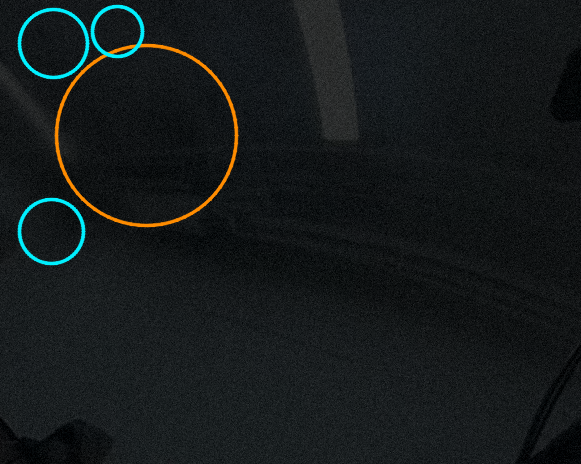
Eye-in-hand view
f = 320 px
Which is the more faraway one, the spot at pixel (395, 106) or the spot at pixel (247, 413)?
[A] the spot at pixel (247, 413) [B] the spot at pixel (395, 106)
[B] the spot at pixel (395, 106)

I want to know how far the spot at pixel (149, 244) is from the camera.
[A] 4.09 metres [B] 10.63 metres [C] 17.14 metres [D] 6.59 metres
[A] 4.09 metres

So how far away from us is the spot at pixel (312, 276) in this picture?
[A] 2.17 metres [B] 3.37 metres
[B] 3.37 metres

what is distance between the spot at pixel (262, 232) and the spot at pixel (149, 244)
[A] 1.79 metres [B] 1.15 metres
[A] 1.79 metres

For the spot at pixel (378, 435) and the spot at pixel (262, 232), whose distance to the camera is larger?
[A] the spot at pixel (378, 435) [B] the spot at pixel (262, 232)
[B] the spot at pixel (262, 232)

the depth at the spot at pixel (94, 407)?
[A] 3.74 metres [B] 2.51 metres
[B] 2.51 metres

